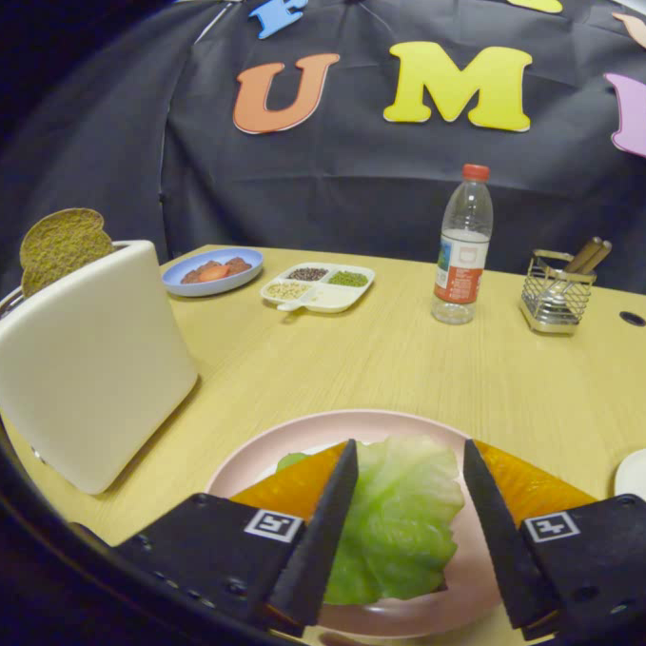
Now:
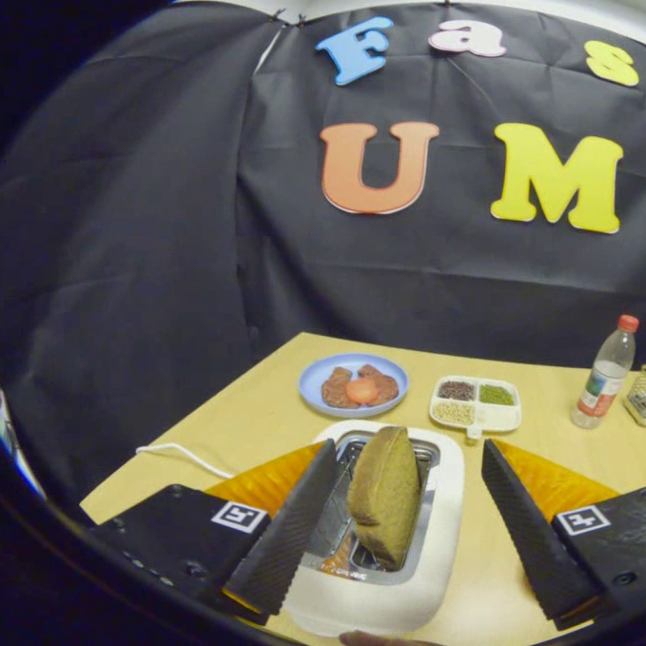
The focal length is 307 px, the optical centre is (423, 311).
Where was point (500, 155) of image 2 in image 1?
[395, 68]
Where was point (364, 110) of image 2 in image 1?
[278, 54]
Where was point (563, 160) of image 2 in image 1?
[461, 66]
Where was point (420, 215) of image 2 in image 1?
[316, 128]
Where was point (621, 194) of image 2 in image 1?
[531, 95]
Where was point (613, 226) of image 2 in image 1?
[522, 125]
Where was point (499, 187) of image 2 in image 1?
[391, 95]
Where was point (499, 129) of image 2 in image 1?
[394, 48]
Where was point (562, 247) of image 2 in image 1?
[464, 146]
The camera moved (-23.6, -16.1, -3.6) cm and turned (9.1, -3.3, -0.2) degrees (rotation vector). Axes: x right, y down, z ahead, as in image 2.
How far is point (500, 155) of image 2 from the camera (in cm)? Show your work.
Same point in image 1: (395, 68)
Lens distortion: too large to triangulate
Estimated depth ≈ 66.8 cm
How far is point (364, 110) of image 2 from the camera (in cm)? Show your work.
Same point in image 1: (278, 54)
Lens distortion: too large to triangulate
Estimated depth ≈ 65.8 cm
